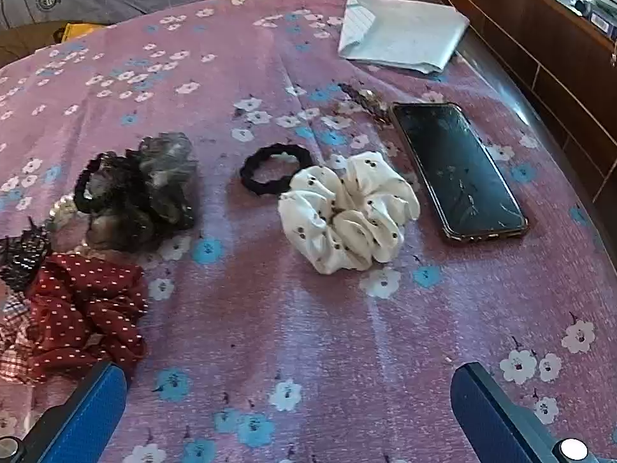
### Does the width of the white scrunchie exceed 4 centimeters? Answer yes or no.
yes

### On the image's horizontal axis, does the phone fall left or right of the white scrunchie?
right

